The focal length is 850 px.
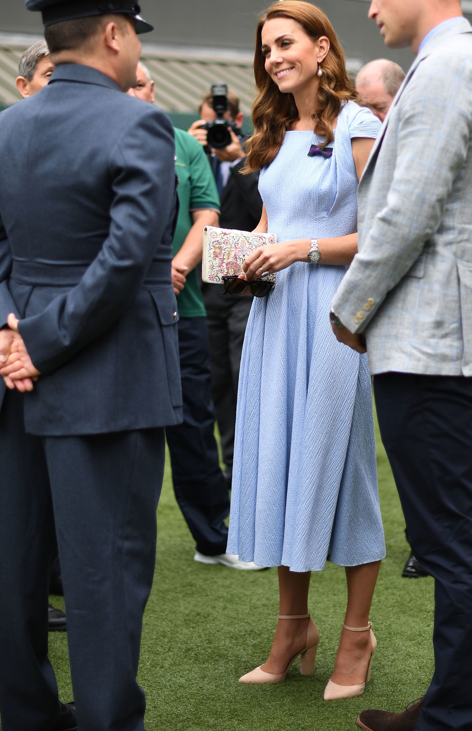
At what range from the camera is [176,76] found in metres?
7.80

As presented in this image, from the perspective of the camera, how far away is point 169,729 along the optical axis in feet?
6.57

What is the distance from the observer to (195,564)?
3.31m

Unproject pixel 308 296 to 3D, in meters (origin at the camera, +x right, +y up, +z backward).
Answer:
(0.18, 0.17, -2.13)

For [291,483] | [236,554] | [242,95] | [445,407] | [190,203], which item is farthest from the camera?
[242,95]

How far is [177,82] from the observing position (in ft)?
25.4

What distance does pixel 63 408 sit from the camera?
156cm

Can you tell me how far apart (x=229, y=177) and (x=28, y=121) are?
2588 millimetres

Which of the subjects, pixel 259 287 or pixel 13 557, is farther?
pixel 259 287

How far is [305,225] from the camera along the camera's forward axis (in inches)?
84.1

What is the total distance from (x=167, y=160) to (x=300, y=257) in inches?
23.7

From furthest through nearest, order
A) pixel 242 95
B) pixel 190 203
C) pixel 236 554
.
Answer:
1. pixel 242 95
2. pixel 190 203
3. pixel 236 554

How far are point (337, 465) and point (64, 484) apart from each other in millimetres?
761

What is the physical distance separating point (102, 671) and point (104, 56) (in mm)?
1152

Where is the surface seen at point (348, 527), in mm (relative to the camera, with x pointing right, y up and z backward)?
(281, -404, -2127)

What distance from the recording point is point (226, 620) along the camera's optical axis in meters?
2.72

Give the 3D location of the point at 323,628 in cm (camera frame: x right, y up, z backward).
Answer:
(27, -81, -264)

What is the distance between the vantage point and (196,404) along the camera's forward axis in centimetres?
321

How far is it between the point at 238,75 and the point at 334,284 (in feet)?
21.5

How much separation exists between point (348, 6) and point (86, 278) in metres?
7.93

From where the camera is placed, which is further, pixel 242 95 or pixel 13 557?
pixel 242 95

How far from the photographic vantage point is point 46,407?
1.58m

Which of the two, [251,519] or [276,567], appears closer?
[251,519]
